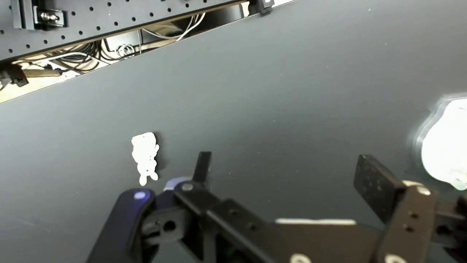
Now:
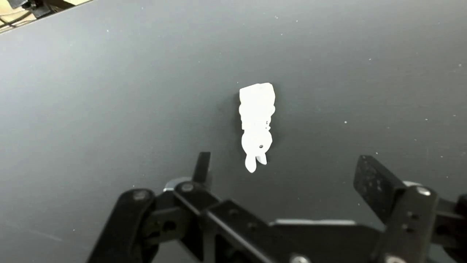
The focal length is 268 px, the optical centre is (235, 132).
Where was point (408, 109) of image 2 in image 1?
[246, 145]
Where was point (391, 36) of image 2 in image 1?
[227, 102]
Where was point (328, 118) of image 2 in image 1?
[194, 151]
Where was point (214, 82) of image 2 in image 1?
[119, 130]
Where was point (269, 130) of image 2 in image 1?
[157, 159]
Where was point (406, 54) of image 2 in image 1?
[239, 113]
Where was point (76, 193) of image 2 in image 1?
[37, 197]
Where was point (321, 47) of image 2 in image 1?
[183, 110]
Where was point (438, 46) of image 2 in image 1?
[259, 108]
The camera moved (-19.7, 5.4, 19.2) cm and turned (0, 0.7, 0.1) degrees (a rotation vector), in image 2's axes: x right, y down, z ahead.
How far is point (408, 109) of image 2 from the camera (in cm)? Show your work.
Same point in image 1: (246, 145)
Lens distortion: small
Corrected for the turn = (246, 145) rotated by (0, -0.7, -0.1) degrees = (243, 145)
Parallax in x = 243 − 408 = -165 px
Pixels from centre = 243 − 235 = 8 px
Depth = (focal length × move right − pixels from centre × move ahead) ÷ parallax = (268 × (-19.7) − 8 × 19.2) ÷ (-165) = (-5279.6 − 153.6) ÷ (-165) = -5433.2 ÷ (-165) = 32.9 cm
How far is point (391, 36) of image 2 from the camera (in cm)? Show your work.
Same point in image 1: (227, 102)
Lens distortion: small
Corrected for the turn = (227, 102) rotated by (0, -0.7, -0.1) degrees = (224, 102)
Parallax in x = 224 − 391 = -167 px
Pixels from centre = 224 − 235 = -11 px
Depth = (focal length × move right − pixels from centre × move ahead) ÷ parallax = (268 × (-19.7) − (-11) × 19.2) ÷ (-167) = (-5279.6 − (-211.2)) ÷ (-167) = -5068.4 ÷ (-167) = 30.3 cm
